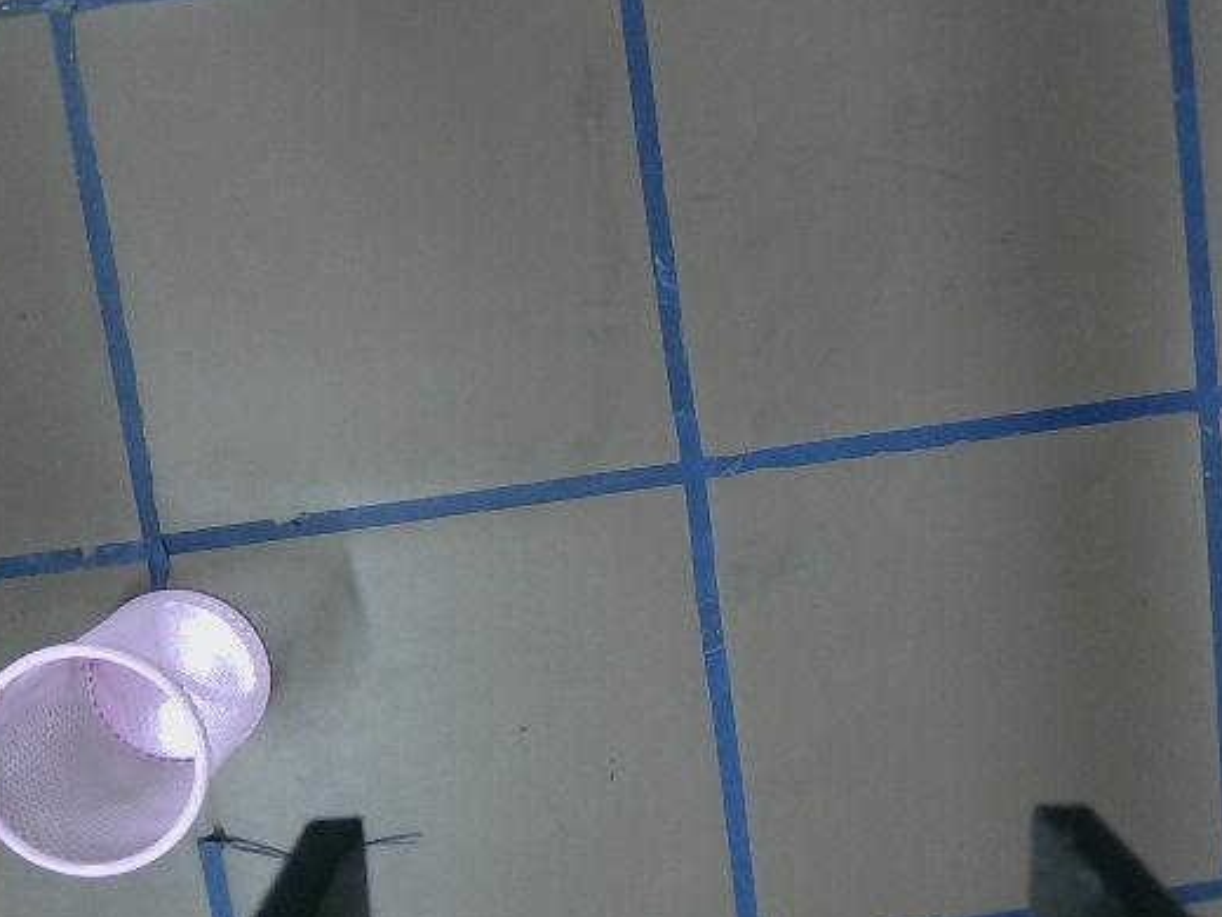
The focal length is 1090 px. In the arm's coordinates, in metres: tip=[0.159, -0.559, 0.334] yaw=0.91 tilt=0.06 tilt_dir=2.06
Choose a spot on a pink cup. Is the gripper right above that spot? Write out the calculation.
Pink cup: pixel (97, 741)
Spot straight below the gripper: (622, 526)
Offset right in the image: about -0.238 m
Offset up in the image: about -0.089 m
Image right, in the arm's axes = (cos(yaw), sin(yaw)) = (cos(0.91), sin(0.91)) = (0.614, 0.790)
Image up, in the arm's axes = (-sin(yaw), cos(yaw)) = (-0.790, 0.614)
Move = offset right * image right + offset up * image up = -0.238 * (0.614, 0.790) + (-0.089) * (-0.790, 0.614) = (-0.076, -0.243) m
Goal = tip + move = (0.159, -0.559) + (-0.076, -0.243) = (0.083, -0.802) m
Length of the move = sqrt((-0.076)^2 + (-0.243)^2) = 0.255 m
Lined up (within 0.02 m)? 0.255 >= 0.02, so no
